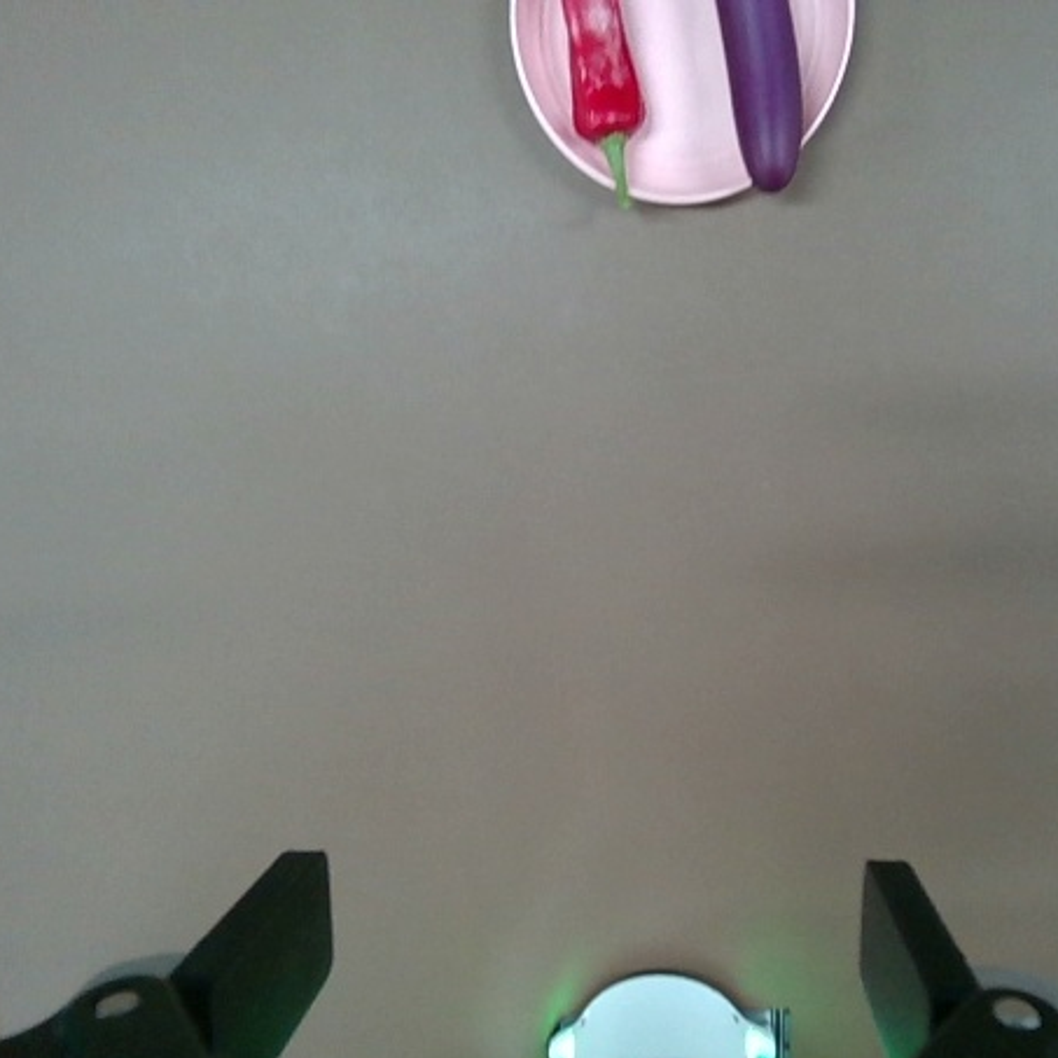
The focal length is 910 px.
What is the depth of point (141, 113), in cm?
56.1
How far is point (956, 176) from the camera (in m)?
0.56
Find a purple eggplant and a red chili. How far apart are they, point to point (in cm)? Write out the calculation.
Purple eggplant: at (757, 36), depth ≈ 49.2 cm
Red chili: at (603, 75), depth ≈ 51.5 cm
Difference in the image plane ≈ 8.6 cm
Depth difference = 51.5 - 49.2 = 2.3 cm
Straight-line distance = sqrt(difference in the image plane^2 + depth difference^2) = sqrt(8.6^2 + 2.3^2) = 8.9 cm
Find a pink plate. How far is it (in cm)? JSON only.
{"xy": [680, 152], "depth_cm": 55.2}
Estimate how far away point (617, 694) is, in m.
0.67
